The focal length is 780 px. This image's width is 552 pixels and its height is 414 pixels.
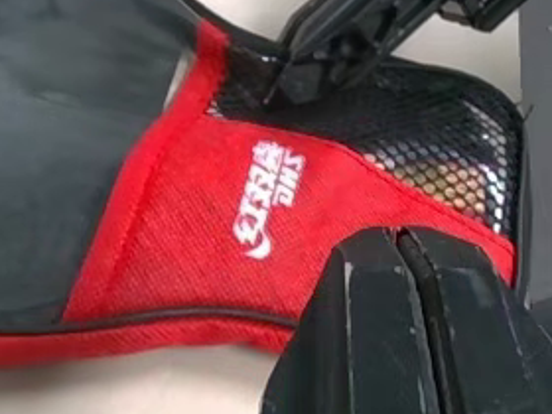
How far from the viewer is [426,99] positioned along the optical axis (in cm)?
27.1

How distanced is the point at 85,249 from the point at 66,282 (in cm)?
1.1

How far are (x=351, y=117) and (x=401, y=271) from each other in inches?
7.44

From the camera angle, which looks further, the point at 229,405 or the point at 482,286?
the point at 229,405

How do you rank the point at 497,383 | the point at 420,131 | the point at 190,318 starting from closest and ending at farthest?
the point at 497,383, the point at 190,318, the point at 420,131

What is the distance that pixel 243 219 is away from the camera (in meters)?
0.22

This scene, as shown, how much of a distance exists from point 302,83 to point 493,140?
0.229ft

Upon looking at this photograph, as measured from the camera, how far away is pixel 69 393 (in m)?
0.21

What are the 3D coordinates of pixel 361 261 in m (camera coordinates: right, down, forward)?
(0.009, 0.006, 0.079)

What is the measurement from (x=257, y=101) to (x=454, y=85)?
0.238 feet

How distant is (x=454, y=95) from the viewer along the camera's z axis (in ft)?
0.90

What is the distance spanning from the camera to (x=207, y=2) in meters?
0.32

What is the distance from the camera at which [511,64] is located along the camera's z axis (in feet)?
1.14

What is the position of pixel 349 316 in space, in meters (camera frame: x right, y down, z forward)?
(0.007, 0.010, 0.070)

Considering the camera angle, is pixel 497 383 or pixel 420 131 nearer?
pixel 497 383

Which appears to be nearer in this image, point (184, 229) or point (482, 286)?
point (482, 286)

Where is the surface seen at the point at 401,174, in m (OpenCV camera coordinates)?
(0.040, -0.010, 0.248)

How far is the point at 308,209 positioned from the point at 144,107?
0.07m

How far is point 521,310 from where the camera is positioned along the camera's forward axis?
0.07 metres

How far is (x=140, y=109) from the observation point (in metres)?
0.26

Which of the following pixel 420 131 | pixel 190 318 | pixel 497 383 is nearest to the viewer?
pixel 497 383

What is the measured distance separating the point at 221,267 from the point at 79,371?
0.158ft

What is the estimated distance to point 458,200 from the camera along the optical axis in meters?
0.25
